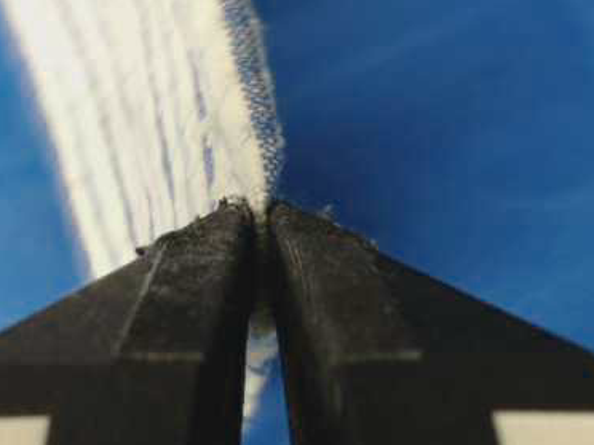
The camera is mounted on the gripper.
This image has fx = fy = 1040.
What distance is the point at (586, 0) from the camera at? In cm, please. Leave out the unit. 33.9
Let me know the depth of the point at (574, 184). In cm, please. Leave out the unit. 32.0
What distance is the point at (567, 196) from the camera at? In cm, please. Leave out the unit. 31.9
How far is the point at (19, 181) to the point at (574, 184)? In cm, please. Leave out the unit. 17.6
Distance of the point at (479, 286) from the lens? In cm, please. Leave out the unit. 31.4
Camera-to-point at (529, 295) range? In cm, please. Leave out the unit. 31.2
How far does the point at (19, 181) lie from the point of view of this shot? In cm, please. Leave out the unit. 33.8
